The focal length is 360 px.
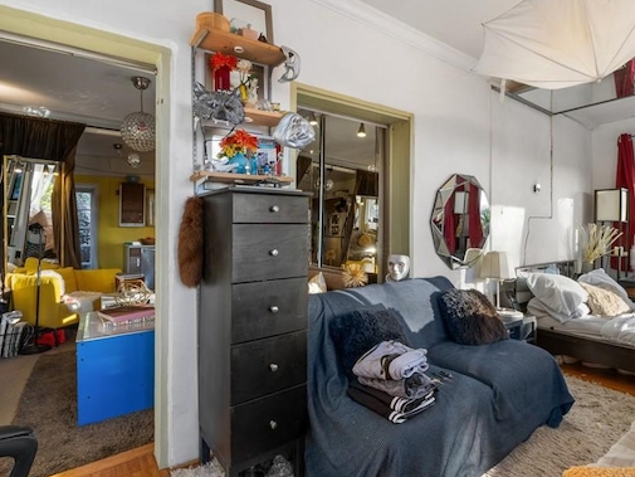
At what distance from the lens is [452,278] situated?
3327 mm

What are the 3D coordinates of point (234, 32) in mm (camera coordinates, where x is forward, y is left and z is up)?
(1924, 440, 1097)

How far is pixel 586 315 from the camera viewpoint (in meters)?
3.39

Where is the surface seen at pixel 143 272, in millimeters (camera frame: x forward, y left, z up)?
(6518, 3087, -605)

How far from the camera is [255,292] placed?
1.60m

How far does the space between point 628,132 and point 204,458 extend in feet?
20.5

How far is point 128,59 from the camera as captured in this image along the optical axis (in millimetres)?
1979

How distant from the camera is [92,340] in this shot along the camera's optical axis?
2357mm

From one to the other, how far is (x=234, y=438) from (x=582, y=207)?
558 cm

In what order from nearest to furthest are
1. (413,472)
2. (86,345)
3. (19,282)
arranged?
(413,472), (86,345), (19,282)

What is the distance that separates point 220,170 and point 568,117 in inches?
193

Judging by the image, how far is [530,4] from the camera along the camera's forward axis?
6.50 feet

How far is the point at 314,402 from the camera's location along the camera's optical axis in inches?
69.8

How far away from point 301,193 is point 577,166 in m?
4.98

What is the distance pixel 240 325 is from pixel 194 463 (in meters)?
0.98

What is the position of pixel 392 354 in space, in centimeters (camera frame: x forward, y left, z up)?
(170, -36, -55)

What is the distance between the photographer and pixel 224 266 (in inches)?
63.6

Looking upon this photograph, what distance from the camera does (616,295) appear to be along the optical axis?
12.0 ft

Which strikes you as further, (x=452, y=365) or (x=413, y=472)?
(x=452, y=365)

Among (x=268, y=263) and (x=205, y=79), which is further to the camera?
(x=205, y=79)

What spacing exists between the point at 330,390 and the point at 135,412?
1.62 metres

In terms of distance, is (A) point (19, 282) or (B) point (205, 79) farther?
(A) point (19, 282)

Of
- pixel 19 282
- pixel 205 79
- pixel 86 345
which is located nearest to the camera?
pixel 205 79
